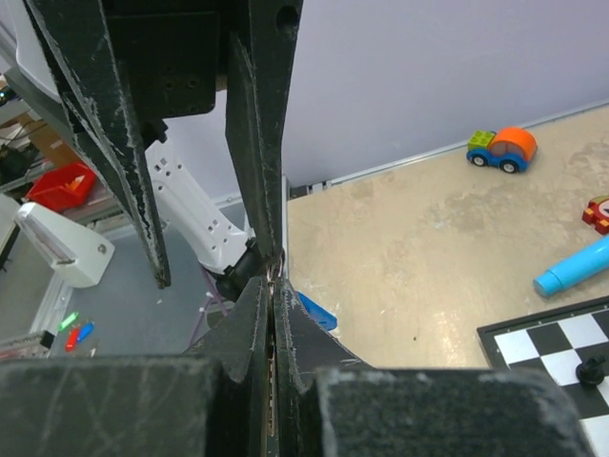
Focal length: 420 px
### In terms of width, is the small toy car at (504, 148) smaller than 30 mm? Write 1 for yes and 0 for no.
0

### left or right: which way should the small toy car move to be centred horizontally in the shot?
left

